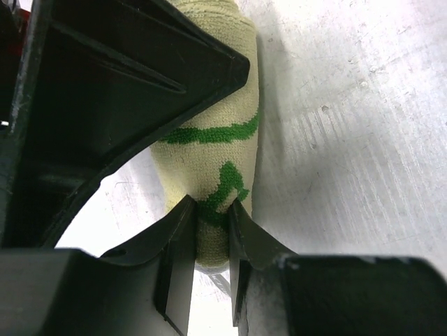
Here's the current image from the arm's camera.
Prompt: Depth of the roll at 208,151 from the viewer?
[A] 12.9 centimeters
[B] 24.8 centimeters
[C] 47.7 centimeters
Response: [A] 12.9 centimeters

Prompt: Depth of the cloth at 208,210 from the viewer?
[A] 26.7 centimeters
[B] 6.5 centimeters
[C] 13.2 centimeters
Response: [C] 13.2 centimeters

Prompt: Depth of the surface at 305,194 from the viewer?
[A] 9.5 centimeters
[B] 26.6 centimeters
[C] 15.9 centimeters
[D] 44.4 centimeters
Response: [C] 15.9 centimeters

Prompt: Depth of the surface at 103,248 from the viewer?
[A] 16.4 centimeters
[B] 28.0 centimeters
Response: [B] 28.0 centimeters

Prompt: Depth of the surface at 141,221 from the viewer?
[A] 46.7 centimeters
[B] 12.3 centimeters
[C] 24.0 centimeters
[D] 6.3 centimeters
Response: [C] 24.0 centimeters

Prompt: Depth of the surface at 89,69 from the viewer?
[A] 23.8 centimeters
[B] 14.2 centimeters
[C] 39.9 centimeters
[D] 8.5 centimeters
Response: [D] 8.5 centimeters

